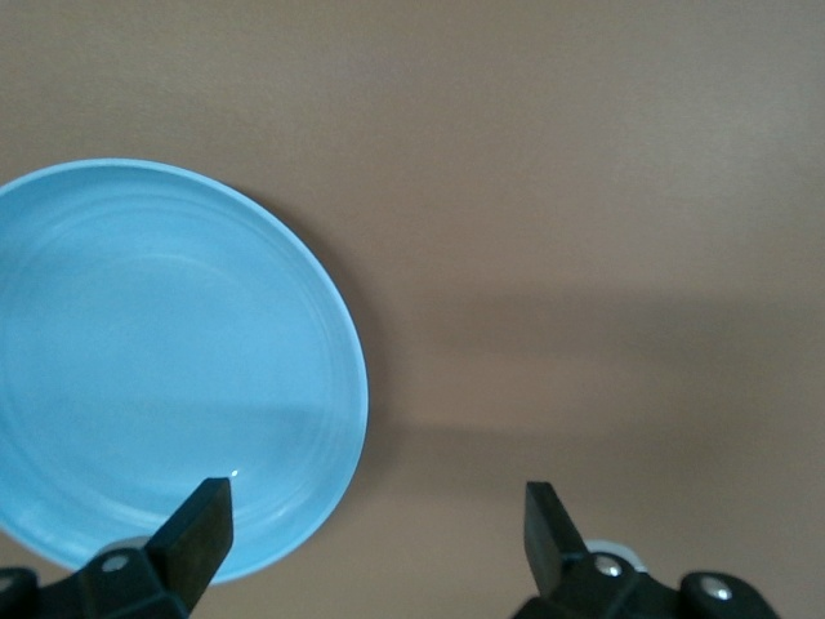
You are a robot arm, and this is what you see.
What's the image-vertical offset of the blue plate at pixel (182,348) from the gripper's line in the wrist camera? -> Up by 34 mm
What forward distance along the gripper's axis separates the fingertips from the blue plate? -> 75 mm
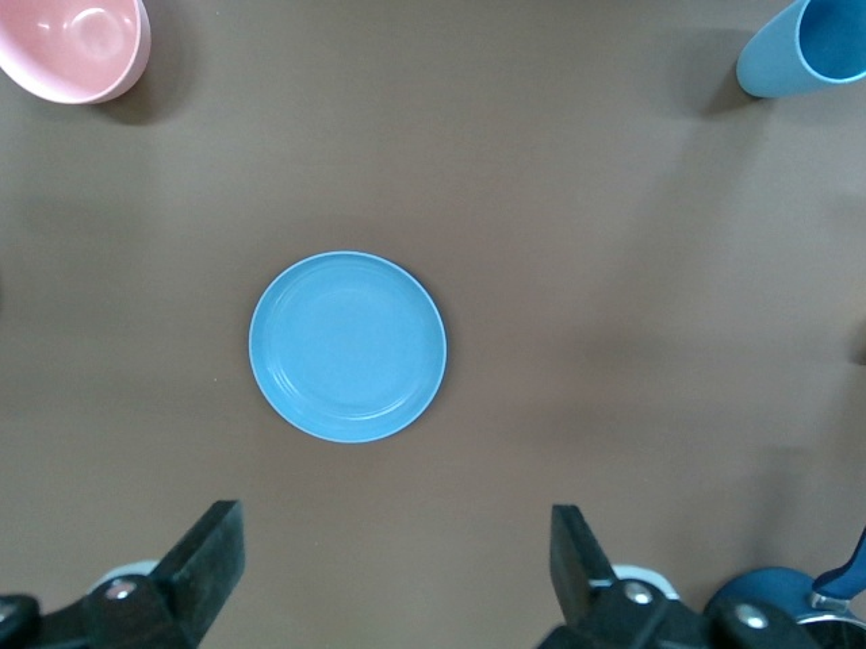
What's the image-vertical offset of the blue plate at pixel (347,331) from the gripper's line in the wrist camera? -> Up by 10 mm
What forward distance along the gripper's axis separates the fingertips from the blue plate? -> 383 mm
